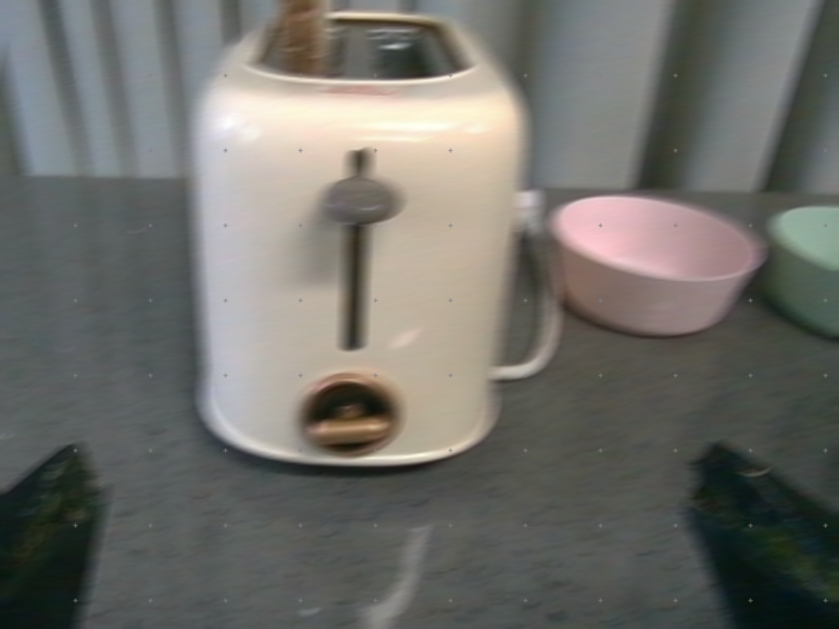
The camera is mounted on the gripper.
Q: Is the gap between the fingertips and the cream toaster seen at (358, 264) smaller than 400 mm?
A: yes
